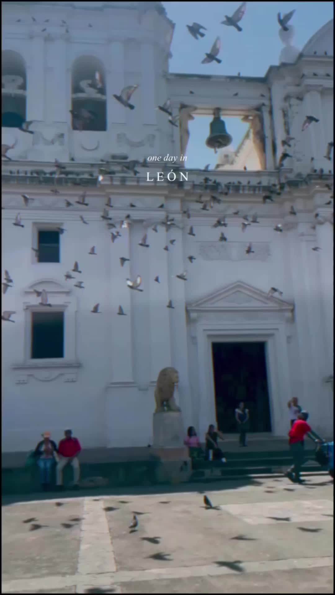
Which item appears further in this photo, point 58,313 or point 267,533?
point 58,313

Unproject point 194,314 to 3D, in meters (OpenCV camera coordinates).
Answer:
(0.80, 0.51, 16.88)

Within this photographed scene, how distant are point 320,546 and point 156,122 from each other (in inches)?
581

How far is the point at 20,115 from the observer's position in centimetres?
1859

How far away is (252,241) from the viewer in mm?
17828

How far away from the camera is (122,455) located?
1338 cm

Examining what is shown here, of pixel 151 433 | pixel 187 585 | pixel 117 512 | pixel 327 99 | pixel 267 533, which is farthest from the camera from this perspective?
pixel 327 99

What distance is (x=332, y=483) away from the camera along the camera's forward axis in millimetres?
10445

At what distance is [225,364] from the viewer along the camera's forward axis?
17797 millimetres

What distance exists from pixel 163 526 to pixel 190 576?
2.18m

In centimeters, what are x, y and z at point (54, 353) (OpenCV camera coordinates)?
(-330, 164, 1622)

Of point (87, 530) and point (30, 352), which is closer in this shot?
point (87, 530)

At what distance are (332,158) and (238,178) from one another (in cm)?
313

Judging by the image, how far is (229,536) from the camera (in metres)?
6.06

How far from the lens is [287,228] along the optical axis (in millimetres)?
18078

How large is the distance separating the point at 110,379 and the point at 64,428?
184 centimetres

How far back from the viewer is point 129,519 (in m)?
7.31

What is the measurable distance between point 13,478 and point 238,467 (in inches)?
188

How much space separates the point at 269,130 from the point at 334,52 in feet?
10.8

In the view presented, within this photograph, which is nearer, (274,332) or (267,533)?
(267,533)

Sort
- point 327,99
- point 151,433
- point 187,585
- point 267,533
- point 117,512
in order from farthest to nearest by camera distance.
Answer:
point 327,99 > point 151,433 > point 117,512 > point 267,533 > point 187,585

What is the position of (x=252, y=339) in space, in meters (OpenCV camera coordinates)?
(2.67, 1.30, 17.36)

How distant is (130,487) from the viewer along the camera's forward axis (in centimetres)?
1077
